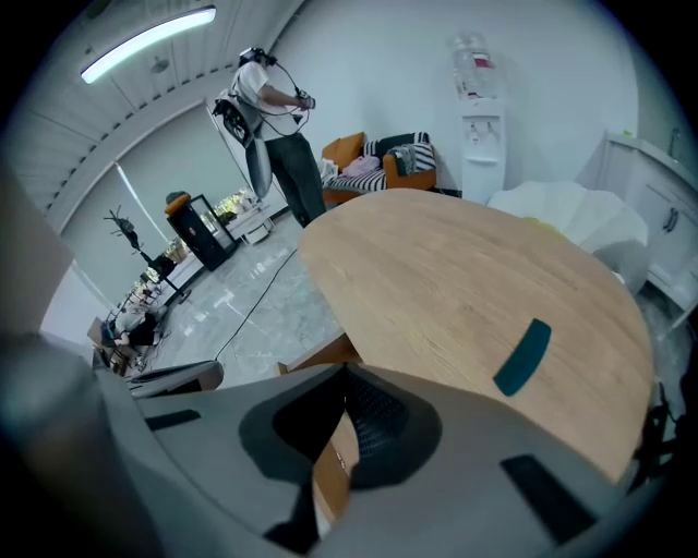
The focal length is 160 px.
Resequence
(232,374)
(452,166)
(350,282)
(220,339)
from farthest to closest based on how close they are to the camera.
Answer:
1. (452,166)
2. (220,339)
3. (232,374)
4. (350,282)

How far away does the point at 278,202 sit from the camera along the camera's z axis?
2.573 meters

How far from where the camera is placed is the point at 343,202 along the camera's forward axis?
1610mm

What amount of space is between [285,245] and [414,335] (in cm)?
170.9

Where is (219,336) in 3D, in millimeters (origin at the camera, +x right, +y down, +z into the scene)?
(-938, 374, 1009)

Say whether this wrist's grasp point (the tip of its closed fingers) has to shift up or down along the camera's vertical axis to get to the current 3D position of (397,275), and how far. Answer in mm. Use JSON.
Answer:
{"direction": "up", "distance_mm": 71}

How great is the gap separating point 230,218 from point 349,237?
276.0cm

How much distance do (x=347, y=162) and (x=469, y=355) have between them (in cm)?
205.0

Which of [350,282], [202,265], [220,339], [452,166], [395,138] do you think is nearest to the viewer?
[350,282]

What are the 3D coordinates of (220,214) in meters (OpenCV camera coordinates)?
(-2.097, -1.187, 2.218)

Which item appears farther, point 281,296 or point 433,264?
point 281,296

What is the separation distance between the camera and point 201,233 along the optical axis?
181.1cm

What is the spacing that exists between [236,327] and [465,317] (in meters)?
1.275

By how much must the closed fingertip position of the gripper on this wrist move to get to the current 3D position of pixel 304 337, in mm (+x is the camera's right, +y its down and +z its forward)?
(-205, 207, 685)

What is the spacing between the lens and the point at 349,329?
0.806 feet

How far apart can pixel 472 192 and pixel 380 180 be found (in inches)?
27.02

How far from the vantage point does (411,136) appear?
1.122 meters

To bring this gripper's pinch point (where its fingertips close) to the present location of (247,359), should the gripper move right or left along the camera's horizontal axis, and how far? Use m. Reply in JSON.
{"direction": "left", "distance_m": 0.558}

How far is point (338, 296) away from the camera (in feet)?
0.986

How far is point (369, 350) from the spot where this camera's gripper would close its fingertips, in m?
0.119

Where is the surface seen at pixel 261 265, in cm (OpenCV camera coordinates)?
(-86.1, -20.2, 153.6)

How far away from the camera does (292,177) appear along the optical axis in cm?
106.1

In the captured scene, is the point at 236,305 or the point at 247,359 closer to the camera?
the point at 247,359

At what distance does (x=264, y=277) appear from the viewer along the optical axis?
4.424 ft

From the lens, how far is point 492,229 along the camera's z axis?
11.15 inches

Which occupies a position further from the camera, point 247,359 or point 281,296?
point 281,296

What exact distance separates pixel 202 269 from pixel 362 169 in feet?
9.176
